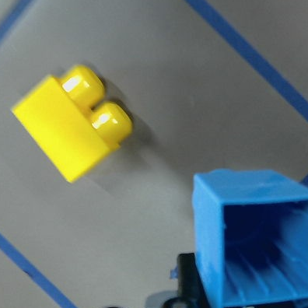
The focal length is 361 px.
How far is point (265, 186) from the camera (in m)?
0.135
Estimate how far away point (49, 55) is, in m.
0.269
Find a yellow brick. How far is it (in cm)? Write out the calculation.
Position in the image: (73, 125)
Opposite edges: (43, 79), (105, 157)
Apparent size = sqrt((105 - 43)^2 + (157 - 79)^2) = 100 px
Actual size: about 6.6 cm
Distance = focal length * actual size / apparent size = 361 * 6.6 / 100 = 23.8 cm
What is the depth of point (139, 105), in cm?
26.7
